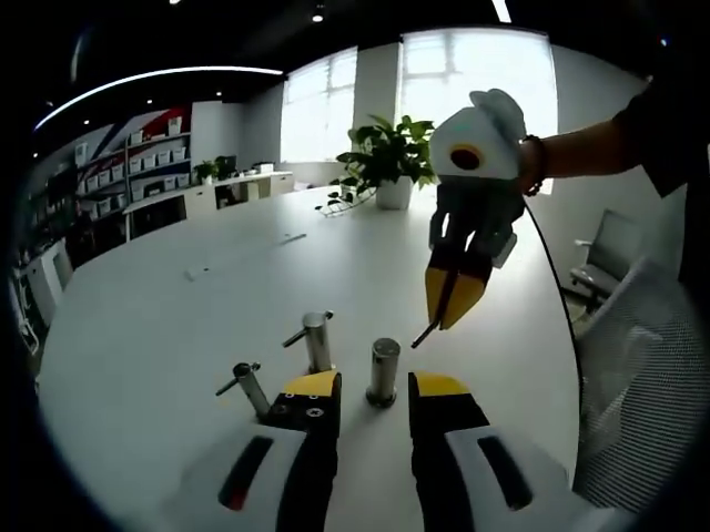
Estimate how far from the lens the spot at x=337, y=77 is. 270.1 cm
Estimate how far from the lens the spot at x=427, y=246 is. 52.5 cm
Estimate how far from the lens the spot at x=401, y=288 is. 35.5 cm
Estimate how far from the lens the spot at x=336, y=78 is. 271.5 cm
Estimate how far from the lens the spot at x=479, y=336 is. 26.0 cm
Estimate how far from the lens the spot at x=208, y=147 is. 369.3 cm
